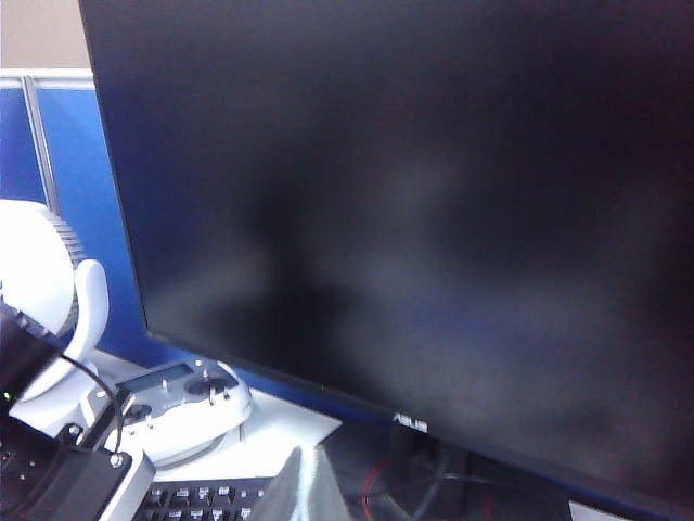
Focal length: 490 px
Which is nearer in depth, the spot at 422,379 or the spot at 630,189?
spot at 630,189
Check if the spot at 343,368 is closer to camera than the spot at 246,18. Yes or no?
No.
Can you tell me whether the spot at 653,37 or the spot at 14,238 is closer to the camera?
spot at 653,37
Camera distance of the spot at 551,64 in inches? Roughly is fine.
10
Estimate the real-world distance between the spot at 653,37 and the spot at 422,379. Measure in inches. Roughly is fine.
10
